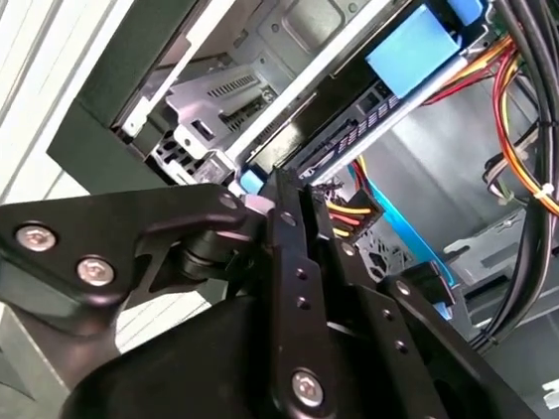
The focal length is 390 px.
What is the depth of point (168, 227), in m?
0.094
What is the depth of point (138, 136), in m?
0.174
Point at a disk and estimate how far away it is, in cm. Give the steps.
Pixel: (414, 55)
Edge pixels: (393, 31), (430, 73)
Size in pixels = √((430 - 393)² + (73 - 31)²) = 56 px
True size ≈ 2.1 cm
Distance from the camera = focal length × true size / size in pixels = 390 × 2.1 / 56 = 14.6 cm
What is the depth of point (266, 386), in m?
0.064
